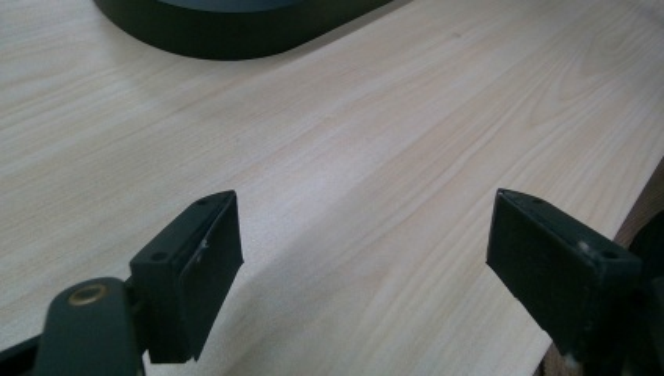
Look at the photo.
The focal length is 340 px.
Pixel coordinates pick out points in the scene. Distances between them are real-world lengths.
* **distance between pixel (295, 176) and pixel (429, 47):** 5.4 inches.
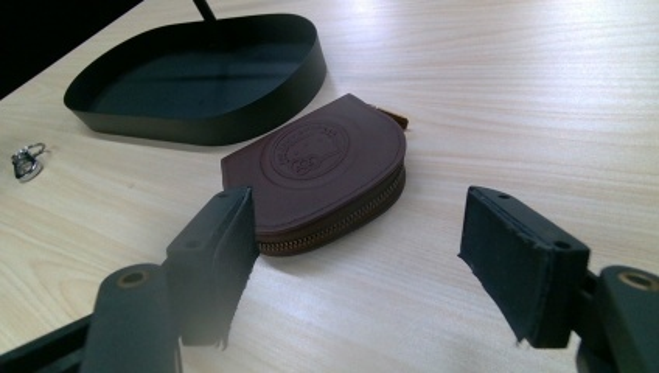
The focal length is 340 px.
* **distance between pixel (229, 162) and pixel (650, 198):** 8.6 inches.
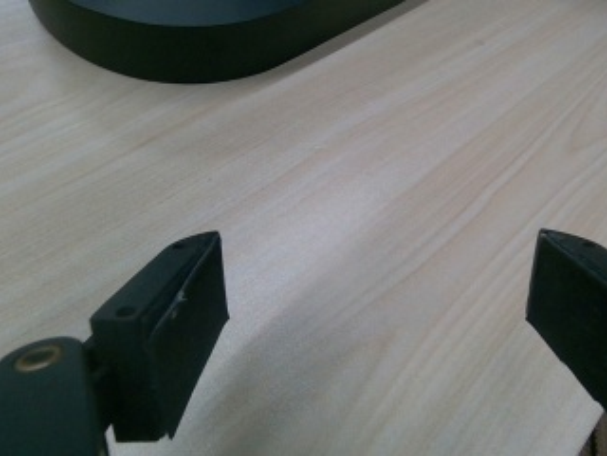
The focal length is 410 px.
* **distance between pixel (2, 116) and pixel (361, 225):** 5.8 inches.
